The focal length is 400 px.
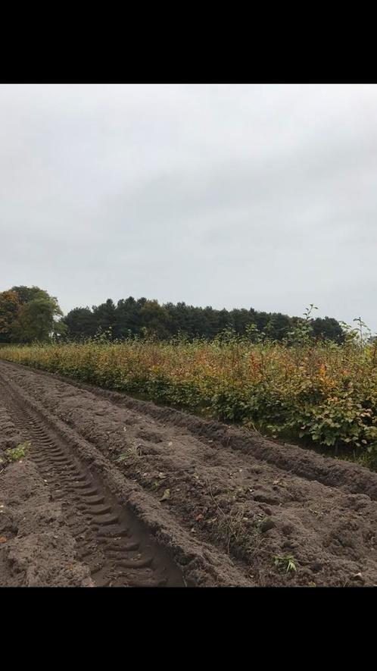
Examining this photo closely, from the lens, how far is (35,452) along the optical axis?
5859 millimetres

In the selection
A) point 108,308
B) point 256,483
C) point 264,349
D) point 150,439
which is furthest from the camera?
point 108,308

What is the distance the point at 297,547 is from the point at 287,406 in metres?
3.02

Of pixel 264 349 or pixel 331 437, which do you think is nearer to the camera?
pixel 331 437

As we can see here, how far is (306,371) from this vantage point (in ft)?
19.0

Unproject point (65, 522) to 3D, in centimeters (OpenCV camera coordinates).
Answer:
(-107, 162, 350)

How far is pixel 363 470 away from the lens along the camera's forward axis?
418 cm

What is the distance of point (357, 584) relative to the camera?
2.47m

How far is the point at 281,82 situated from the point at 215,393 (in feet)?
18.3

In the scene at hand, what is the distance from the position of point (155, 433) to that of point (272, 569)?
3746 millimetres

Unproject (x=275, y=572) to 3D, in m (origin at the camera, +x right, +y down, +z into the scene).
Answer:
(0.57, 1.56, 2.64)

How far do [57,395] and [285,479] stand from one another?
869cm

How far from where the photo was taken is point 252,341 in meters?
10.7

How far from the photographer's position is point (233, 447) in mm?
5559

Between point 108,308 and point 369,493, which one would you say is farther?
point 108,308

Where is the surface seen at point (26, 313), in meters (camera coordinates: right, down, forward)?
(-25.33, -3.44, 62.97)

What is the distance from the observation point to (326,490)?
3.91 m

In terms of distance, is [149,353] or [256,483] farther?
[149,353]

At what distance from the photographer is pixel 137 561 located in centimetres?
291

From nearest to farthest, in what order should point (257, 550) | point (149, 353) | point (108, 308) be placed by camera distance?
point (257, 550) < point (149, 353) < point (108, 308)

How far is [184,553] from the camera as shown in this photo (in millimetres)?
2799

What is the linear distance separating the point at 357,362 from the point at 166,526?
366 centimetres

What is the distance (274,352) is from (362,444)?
8.86ft
